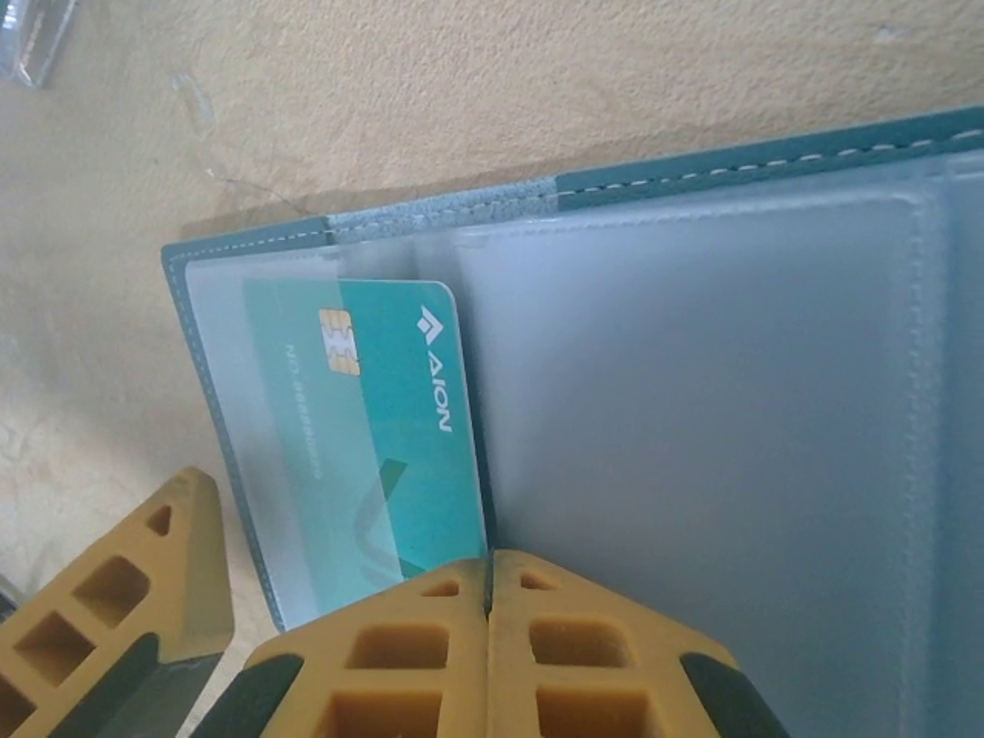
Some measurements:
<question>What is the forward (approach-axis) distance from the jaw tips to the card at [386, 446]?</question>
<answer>approx. 19 mm</answer>
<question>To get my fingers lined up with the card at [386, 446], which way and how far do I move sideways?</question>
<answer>left 19 mm</answer>
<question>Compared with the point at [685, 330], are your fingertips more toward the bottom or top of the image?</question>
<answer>bottom</answer>
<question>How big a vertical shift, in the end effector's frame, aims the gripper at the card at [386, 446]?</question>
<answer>up 13 mm</answer>
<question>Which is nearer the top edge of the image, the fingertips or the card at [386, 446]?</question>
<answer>the card at [386, 446]</answer>
